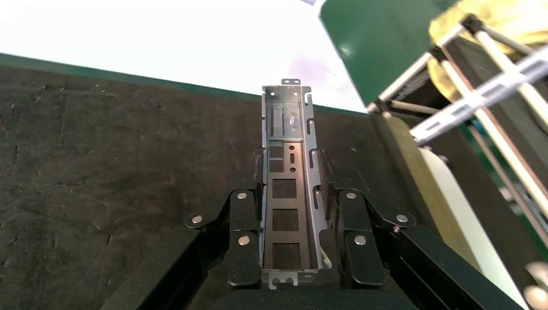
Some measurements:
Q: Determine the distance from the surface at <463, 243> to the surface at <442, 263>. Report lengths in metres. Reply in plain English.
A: Straight-line distance, the surface at <463, 243> to the surface at <442, 263>: 0.287 metres.
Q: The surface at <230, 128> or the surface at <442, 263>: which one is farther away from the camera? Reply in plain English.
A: Looking at the surface at <230, 128> and the surface at <442, 263>, the one further back is the surface at <230, 128>.
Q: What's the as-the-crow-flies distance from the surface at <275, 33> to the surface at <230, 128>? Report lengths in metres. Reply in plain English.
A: Going straight from the surface at <275, 33> to the surface at <230, 128> covers 0.418 metres.
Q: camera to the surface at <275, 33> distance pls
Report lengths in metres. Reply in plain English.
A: The camera's distance to the surface at <275, 33> comes out to 0.603 metres.
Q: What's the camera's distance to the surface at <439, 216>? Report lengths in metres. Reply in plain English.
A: Along the camera's viewing axis, the surface at <439, 216> is 0.320 metres out.
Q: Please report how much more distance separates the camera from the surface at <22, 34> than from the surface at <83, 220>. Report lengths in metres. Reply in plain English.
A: In this image, the surface at <22, 34> is behind the surface at <83, 220> by roughly 0.126 metres.
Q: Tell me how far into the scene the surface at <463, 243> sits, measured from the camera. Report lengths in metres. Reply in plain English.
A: The surface at <463, 243> appears at a camera distance of 0.314 metres.
